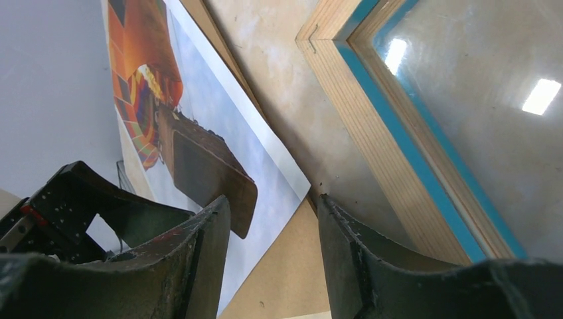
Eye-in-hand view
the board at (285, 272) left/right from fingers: right by 0.7 centimeters
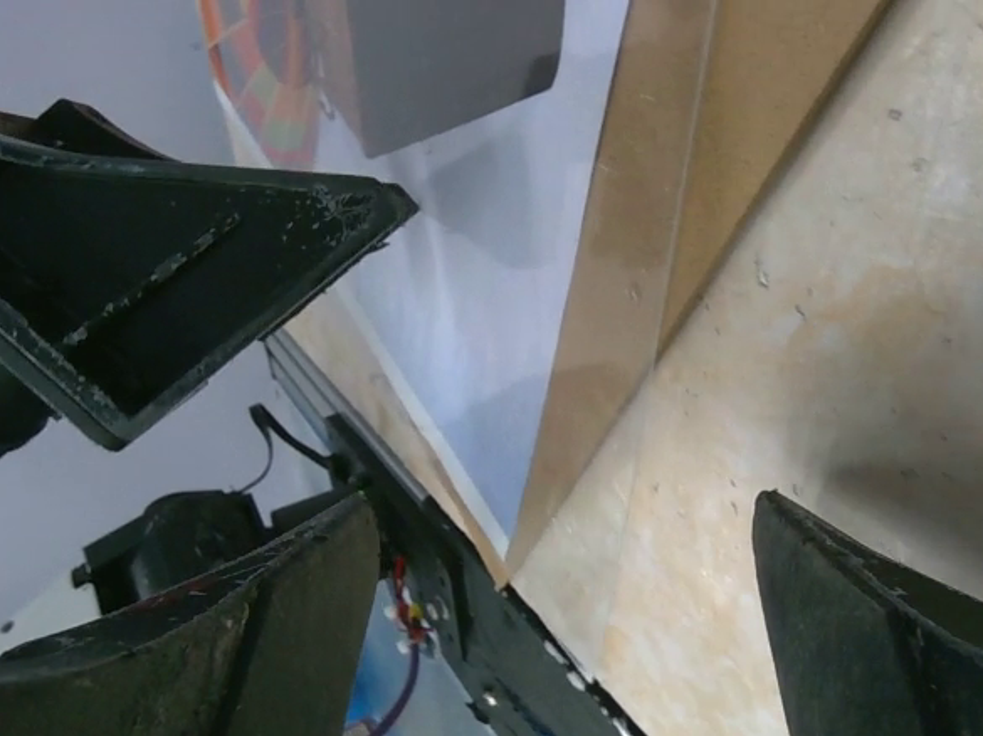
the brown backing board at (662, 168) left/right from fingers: right by 2.0 centimeters
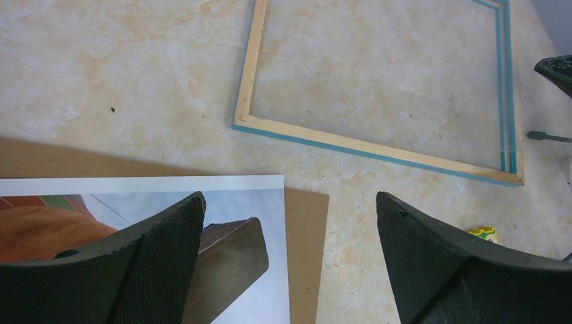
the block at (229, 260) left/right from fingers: left by 6.6 centimeters
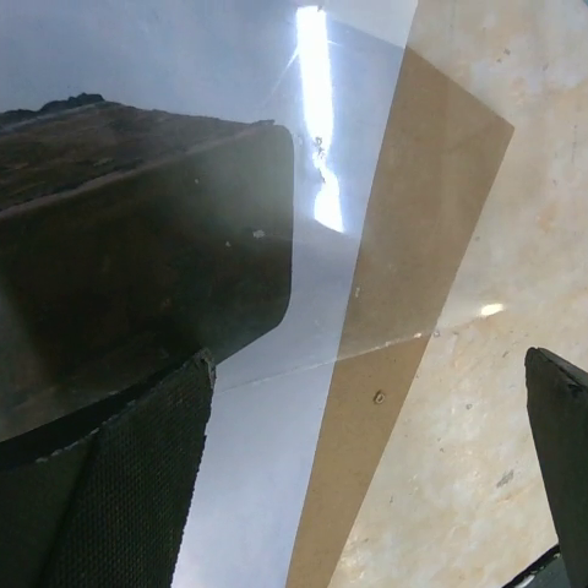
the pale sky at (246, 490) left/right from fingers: left by 4.2 centimeters
